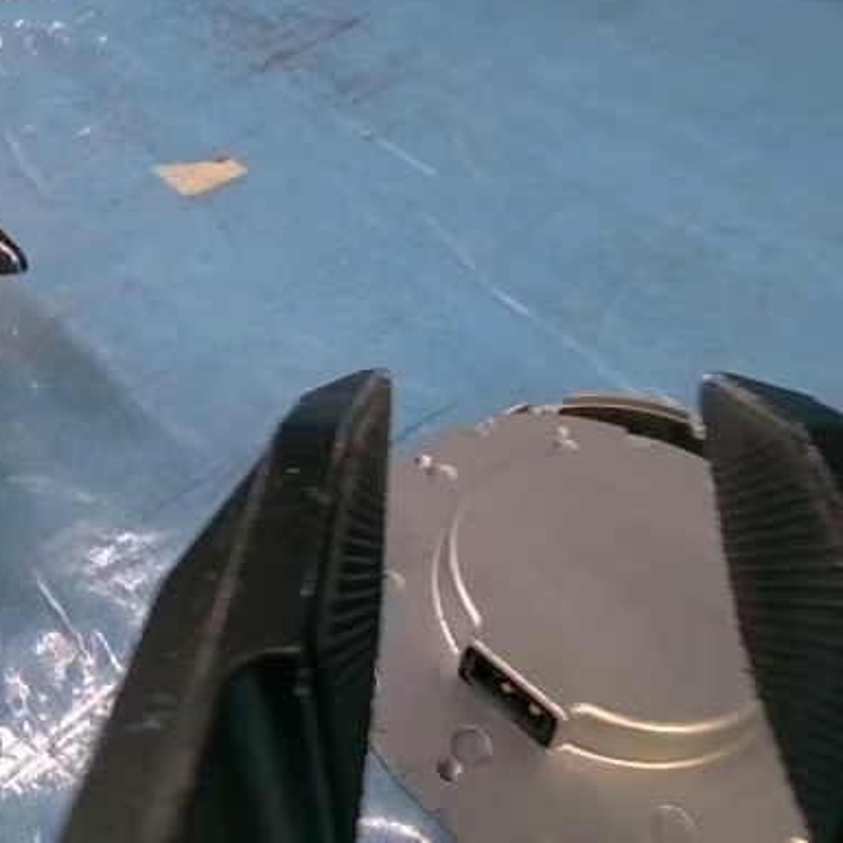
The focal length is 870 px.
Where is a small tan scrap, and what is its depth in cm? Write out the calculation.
Position in the image: (200, 178)
Edge pixels: (166, 181), (246, 173)
Span in the image = √((246 - 166)² + (181 - 173)²) = 80 px
True span ≈ 3.1 cm
Distance from the camera = focal length · true span / span in the image = 870 · 3.1 / 80 = 33.7 cm
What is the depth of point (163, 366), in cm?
26.6
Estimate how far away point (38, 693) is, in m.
0.197
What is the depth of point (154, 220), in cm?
31.9
